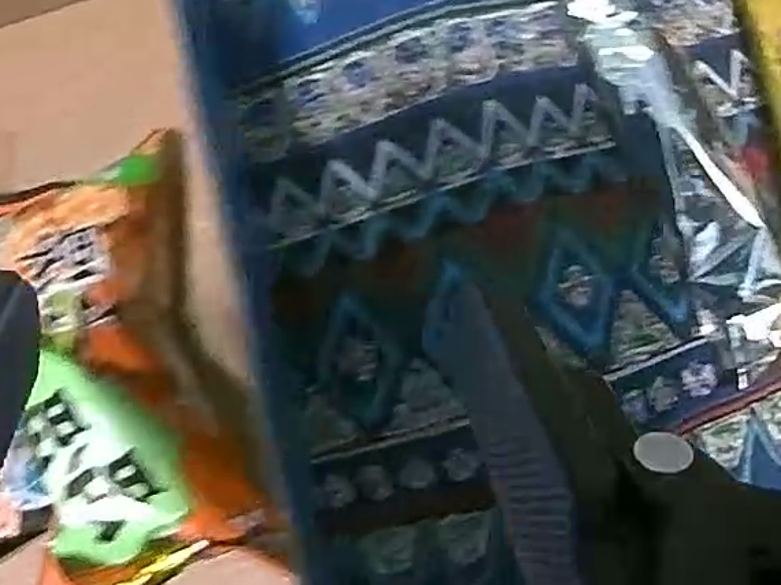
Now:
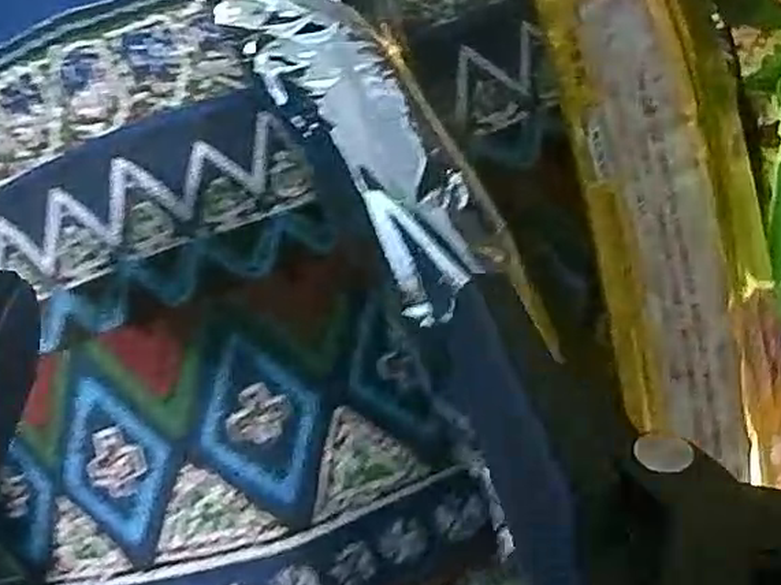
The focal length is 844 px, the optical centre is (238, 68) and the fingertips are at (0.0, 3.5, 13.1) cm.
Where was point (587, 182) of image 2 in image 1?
out of view
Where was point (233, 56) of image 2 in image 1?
[563, 43]
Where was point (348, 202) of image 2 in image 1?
[644, 146]
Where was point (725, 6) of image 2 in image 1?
out of view
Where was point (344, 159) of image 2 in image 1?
[650, 112]
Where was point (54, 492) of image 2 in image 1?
[404, 357]
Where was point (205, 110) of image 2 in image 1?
[547, 75]
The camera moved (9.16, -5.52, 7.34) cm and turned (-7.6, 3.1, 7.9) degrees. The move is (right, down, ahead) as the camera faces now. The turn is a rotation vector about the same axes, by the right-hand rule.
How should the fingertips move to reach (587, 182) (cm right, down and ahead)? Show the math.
Same point in image 1: out of view, so can't triangulate
Depth ≈ 16.7 cm
Right of the camera ≈ 7.4 cm
Down from the camera ≈ 2.4 cm
From the fingertips = (right, down, depth) − fingertips = (7.4, 2.4, 16.7) − (0.0, 3.5, 13.1) = (7.4, -1.1, 3.6) cm
Between the fingers? no
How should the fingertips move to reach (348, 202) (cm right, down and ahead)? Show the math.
Same point in image 1: (644, 146)
Lens distortion: too large to triangulate
Depth ≈ 18.3 cm
Right of the camera = (x − centre x) × depth ÷ focal length = (348 − 238) × 18.3 ÷ 844 = 2.4 cm
Down from the camera = (y − centre y) × depth ÷ focal length = (202 − 68) × 18.3 ÷ 844 = 2.9 cm
From the fingertips = (right, down, depth) − fingertips = (2.4, 2.9, 18.3) − (0.0, 3.5, 13.1) = (2.4, -0.6, 5.2) cm
Between the fingers? no
